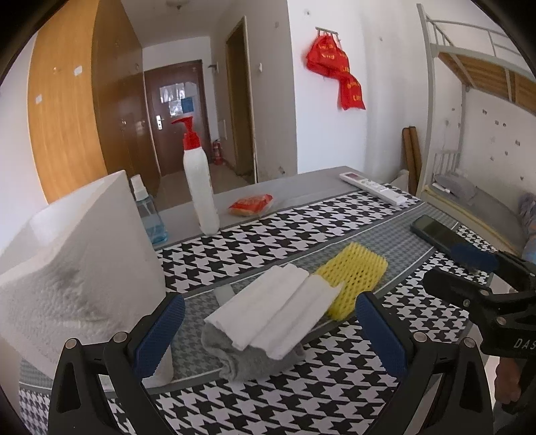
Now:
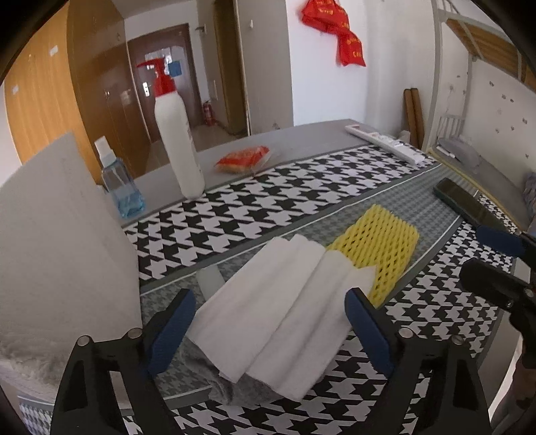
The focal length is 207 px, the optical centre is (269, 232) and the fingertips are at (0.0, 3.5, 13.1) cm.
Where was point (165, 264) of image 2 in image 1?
[188, 282]
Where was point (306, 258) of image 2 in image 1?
[294, 279]
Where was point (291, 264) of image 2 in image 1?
[283, 282]
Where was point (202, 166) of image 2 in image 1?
[218, 209]
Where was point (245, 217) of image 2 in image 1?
[252, 251]
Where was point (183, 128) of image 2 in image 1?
[206, 178]
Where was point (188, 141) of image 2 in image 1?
[209, 189]
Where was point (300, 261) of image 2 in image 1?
[290, 281]
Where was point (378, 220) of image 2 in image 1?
[353, 254]
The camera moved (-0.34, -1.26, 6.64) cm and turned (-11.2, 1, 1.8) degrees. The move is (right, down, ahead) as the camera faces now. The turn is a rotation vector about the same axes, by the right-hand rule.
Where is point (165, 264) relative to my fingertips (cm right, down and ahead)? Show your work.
Match in image 1: (188, 282)
Lens distortion: too large to triangulate
Depth ≈ 18.7 cm
Right of the camera ≈ -10.4 cm
Down from the camera ≈ 3.2 cm
From the fingertips = (right, down, depth) − fingertips = (-10.4, 3.2, 18.7) − (0.0, 3.5, 13.1) = (-10.4, -0.3, 5.6) cm
Between the fingers? no
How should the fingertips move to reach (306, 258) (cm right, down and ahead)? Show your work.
Match in image 1: (294, 279)
Lens distortion: small
With the camera's turn undone = (294, 279) rotated by (11.2, -1, -1.8) degrees = (291, 237)
Shift in y = 237 − 258 = -21 px
Pixels from centre = 237 − 232 = 5 px
Depth = (focal length × move down − pixels from centre × move ahead) ÷ shift = (207 × (-1.26) − 5 × 6.64) ÷ (-21) = (-260.82 − 33.2) ÷ (-21) = -294.02 ÷ (-21) = 14.0 cm
Right of the camera = (x − centre x) × depth ÷ focal length = (306 − 269) × 14.0 ÷ 207 = 2.5 cm
Down from the camera = (y − centre y) × depth ÷ focal length = (258 − 232) × 14.0 ÷ 207 = 1.8 cm
From the fingertips = (right, down, depth) − fingertips = (2.5, 1.8, 14.0) − (0.0, 3.5, 13.1) = (2.5, -1.7, 0.9) cm
Between the fingers? maybe
